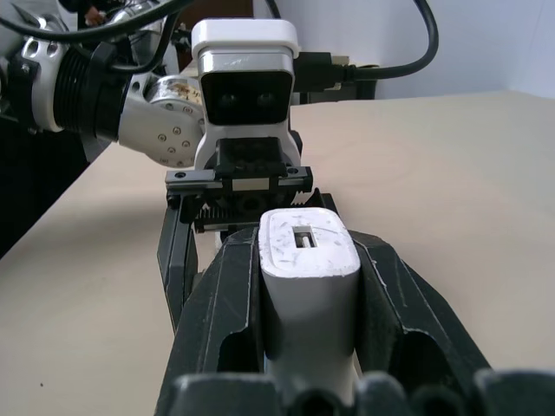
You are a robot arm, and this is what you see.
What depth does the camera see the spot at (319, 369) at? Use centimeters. About 7.8 cm from the camera.
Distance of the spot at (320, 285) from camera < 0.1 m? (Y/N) Y
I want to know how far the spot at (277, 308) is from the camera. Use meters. It's about 0.070 m away.
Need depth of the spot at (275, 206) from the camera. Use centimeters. Depth: 17.9 cm.
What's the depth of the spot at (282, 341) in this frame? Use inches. It's roughly 2.9 in from the lens.
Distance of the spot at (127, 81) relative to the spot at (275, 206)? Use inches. 5.3 in
